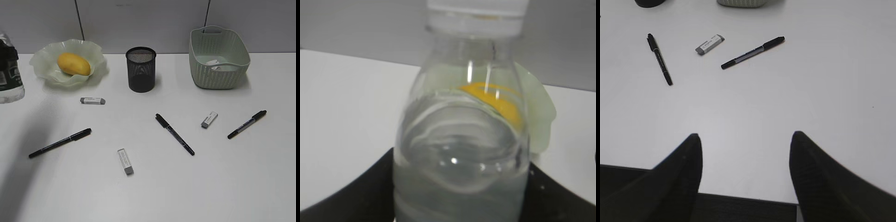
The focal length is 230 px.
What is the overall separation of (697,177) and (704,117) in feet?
0.876

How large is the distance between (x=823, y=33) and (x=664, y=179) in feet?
1.478

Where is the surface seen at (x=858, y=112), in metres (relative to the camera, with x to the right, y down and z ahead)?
(0.176, 0.016, 0.365)

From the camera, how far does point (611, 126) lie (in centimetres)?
37.6

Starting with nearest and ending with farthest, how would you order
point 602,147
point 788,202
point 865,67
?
point 788,202 < point 602,147 < point 865,67

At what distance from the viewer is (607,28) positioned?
0.497 meters

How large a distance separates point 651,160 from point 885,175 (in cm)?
33.7

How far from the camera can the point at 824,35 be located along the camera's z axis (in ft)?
1.484

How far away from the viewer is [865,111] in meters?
0.365

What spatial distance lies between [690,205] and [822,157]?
61 mm

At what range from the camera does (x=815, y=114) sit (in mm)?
367

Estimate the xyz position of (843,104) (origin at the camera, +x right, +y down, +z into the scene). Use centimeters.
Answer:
(15.5, 0.2, 37.4)

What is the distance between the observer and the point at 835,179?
7.6 centimetres

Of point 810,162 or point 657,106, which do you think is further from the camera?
point 657,106

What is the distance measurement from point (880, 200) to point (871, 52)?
42.5cm

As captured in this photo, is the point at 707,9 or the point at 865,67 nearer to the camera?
the point at 865,67

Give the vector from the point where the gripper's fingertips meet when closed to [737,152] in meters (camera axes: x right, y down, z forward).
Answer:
(-0.016, 0.050, 0.221)

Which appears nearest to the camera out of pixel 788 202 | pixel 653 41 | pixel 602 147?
pixel 788 202

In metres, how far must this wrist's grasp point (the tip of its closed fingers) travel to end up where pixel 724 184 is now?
0.221

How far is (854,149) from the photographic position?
1.100 feet

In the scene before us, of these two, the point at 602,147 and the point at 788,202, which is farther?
the point at 602,147

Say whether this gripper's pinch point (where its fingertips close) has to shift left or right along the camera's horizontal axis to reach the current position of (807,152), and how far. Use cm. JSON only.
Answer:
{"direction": "right", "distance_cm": 2.6}

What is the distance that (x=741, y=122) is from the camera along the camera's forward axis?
36.6 cm

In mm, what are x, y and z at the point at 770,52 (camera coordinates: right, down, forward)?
(43, -96, 437)

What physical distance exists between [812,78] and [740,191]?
22.3 cm

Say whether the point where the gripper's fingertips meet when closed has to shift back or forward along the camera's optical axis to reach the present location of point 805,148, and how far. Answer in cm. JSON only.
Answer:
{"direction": "back", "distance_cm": 2.3}

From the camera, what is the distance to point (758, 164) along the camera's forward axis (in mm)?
331
